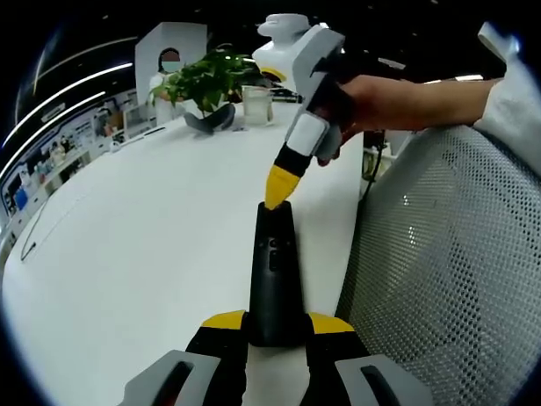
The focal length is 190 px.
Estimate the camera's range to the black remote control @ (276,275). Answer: 0.131 m
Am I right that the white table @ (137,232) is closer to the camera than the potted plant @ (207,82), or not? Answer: Yep
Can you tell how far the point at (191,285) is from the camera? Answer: 0.142 m
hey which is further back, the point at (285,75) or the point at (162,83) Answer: The point at (162,83)
